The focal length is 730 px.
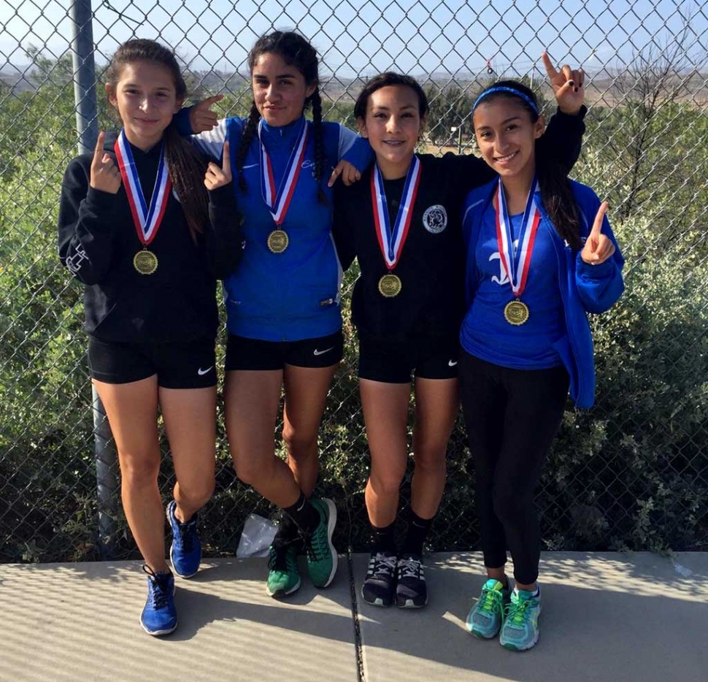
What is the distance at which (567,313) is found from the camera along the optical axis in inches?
99.6

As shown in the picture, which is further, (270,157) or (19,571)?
(19,571)

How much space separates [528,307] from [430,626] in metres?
1.37

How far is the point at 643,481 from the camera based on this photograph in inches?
151

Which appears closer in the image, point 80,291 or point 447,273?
point 447,273

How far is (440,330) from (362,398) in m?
0.44

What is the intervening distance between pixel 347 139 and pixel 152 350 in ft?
3.75

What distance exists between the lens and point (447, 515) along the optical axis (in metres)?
3.74

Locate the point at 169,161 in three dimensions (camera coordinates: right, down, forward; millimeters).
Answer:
(-662, -644, 2609)

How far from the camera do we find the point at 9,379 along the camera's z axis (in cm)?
364

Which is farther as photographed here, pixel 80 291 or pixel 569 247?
pixel 80 291

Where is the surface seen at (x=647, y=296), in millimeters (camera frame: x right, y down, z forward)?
(1497, -226, 3709)

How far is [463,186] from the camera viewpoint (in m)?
2.87

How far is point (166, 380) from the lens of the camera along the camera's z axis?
9.00 ft

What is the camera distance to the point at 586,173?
189 inches

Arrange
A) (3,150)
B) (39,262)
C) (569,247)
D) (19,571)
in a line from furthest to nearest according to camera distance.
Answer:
(3,150) > (39,262) > (19,571) > (569,247)

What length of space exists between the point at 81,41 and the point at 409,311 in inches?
67.6

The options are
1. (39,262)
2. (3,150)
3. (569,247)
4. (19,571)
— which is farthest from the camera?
(3,150)

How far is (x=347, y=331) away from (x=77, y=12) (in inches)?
72.2

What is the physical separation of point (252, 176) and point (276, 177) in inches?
3.5

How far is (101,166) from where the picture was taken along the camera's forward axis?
7.94 feet

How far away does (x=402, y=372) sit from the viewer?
291 cm

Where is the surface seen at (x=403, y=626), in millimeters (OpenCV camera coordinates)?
(201, 1165, 2967)
